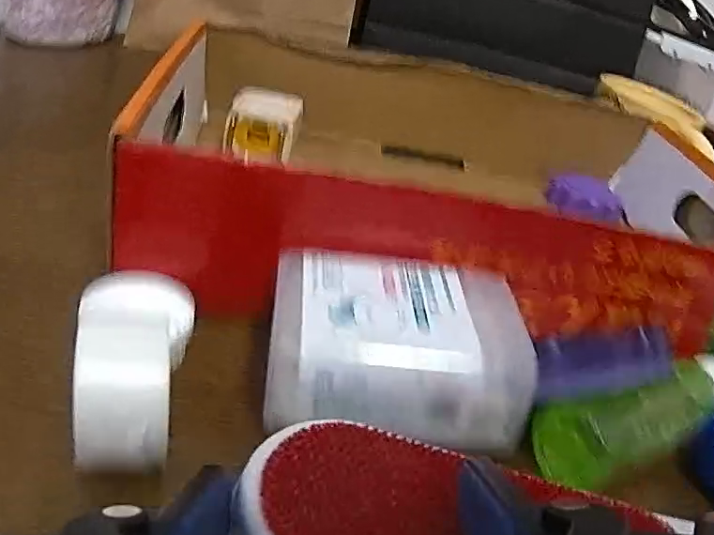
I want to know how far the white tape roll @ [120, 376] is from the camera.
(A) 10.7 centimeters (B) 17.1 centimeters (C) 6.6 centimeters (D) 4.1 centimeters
B
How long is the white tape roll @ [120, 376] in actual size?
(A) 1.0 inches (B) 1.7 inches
B
